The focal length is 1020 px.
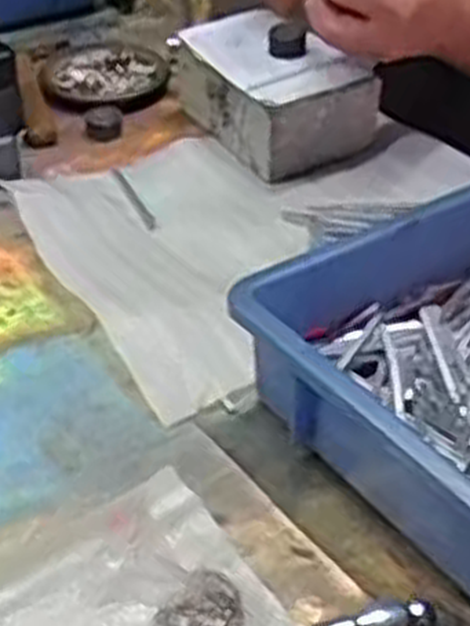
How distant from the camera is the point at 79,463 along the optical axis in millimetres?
570

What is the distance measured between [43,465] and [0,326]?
5.02 inches

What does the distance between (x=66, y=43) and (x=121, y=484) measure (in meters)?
0.521

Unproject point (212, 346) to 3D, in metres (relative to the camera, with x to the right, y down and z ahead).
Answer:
(-0.014, 0.021, 0.630)

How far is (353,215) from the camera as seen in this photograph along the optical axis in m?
0.749

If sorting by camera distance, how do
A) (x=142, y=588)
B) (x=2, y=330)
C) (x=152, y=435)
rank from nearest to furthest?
1. (x=142, y=588)
2. (x=152, y=435)
3. (x=2, y=330)

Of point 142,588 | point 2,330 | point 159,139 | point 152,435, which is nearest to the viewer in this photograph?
point 142,588

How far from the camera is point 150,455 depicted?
0.574 metres

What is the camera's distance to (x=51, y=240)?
27.20 inches

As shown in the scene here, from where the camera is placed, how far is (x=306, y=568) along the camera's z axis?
512 mm

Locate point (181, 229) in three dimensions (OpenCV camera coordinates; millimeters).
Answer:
(-39, -58, 745)

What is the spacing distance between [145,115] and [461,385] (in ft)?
1.327

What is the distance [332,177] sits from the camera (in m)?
0.791

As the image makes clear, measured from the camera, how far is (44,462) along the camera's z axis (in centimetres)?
56.8

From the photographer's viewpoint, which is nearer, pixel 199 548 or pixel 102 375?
pixel 199 548

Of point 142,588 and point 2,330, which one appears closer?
point 142,588

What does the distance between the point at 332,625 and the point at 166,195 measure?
15.65 inches

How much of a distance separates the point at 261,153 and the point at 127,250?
0.139 metres

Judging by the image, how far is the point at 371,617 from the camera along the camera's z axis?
0.480 metres

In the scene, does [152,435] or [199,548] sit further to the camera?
[152,435]

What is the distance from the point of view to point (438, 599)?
1.655ft

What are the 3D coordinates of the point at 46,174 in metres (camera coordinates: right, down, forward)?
(-0.141, -0.102, 0.776)

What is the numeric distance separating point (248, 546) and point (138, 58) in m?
0.533
